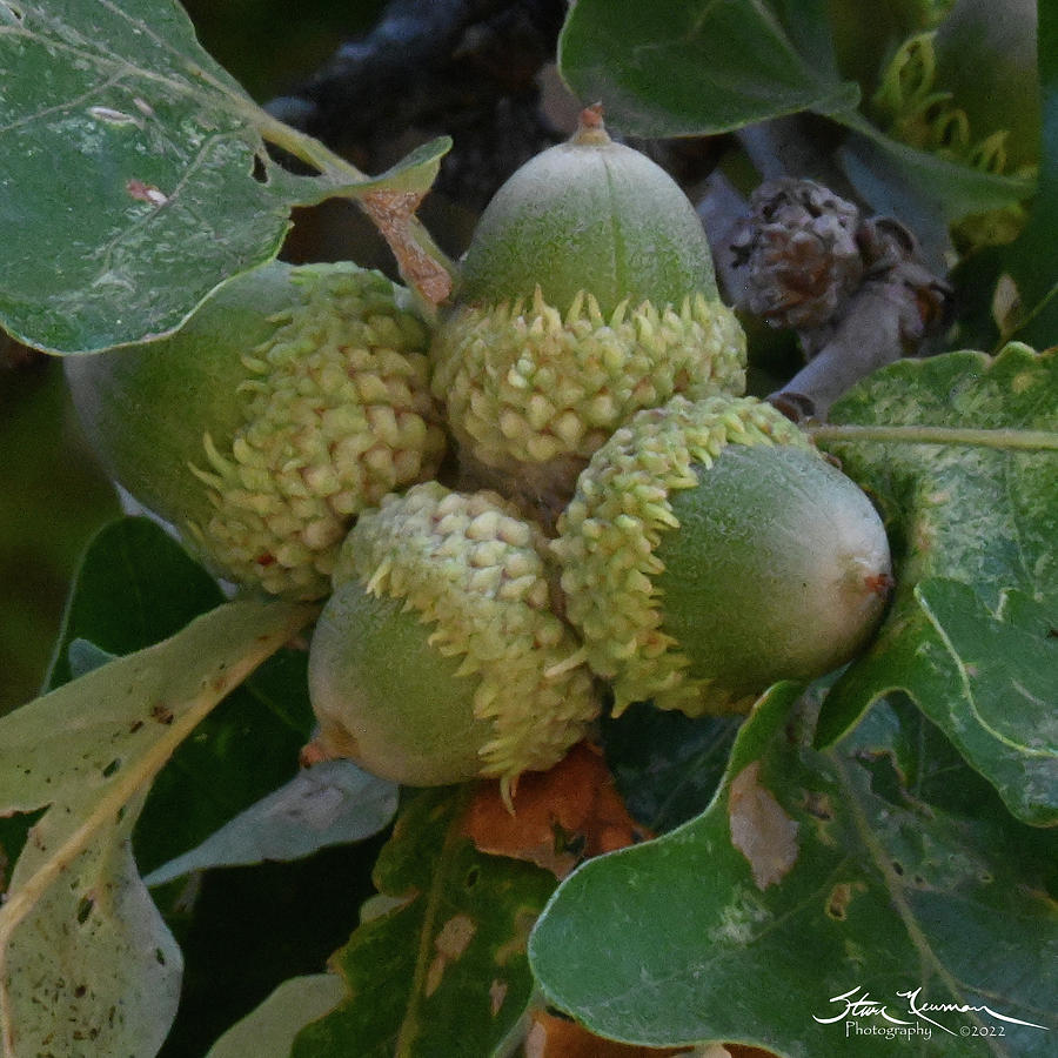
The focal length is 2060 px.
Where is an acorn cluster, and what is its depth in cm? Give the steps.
Pixel: (504, 480)
Endpoints: (75, 397), (886, 550)
Span in the image = √((886 − 75)² + (550 − 397)²) = 825 px
True span ≈ 5.7 cm
Distance = focal length × true span / span in the image = 2060 × 5.7 / 825 = 14.2 cm
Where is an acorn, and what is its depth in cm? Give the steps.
Pixel: (580, 316)
Endpoints: (502, 489), (647, 158)
Span in the image = √((647 − 502)² + (489 − 158)²) = 361 px
True span ≈ 2.5 cm
Distance = focal length × true span / span in the image = 2060 × 2.5 / 361 = 14.3 cm
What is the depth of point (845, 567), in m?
0.13
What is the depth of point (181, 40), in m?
0.15
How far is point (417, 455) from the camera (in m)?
0.15
